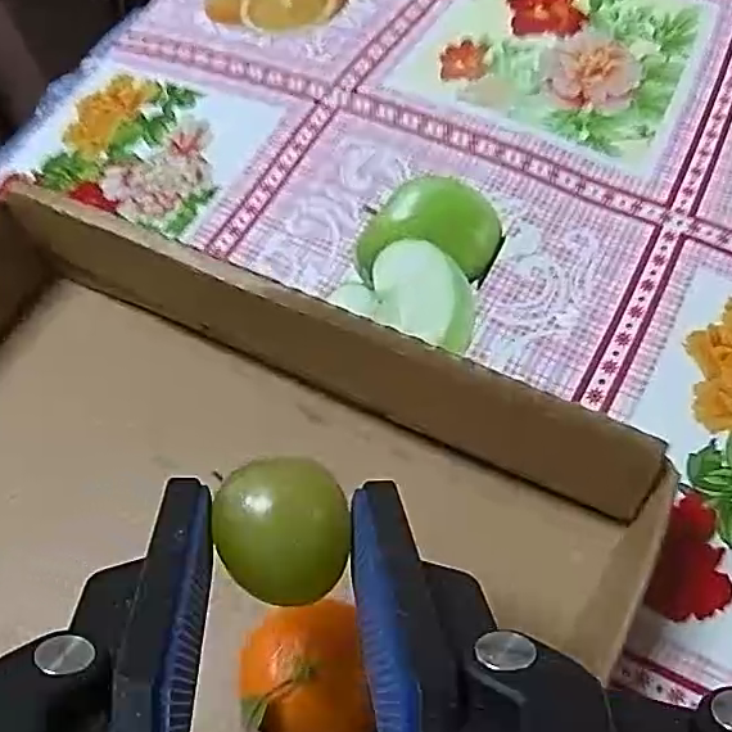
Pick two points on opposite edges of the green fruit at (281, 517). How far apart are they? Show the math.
Actual size ~ 2.3 cm
Opposite edges: (281, 457), (281, 606)
Apparent size = 606 - 457 = 149 px
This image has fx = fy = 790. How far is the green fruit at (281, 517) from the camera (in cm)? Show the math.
Depth = focal length * actual size / apparent size = 790 * 2.3 / 149 = 12.2 cm
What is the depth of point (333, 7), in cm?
30.4
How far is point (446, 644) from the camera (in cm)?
8.4
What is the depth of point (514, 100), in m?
0.25
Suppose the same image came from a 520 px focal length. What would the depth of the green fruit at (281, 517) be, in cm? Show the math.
Depth = focal length * actual size / apparent size = 520 * 2.3 / 149 = 8.0 cm
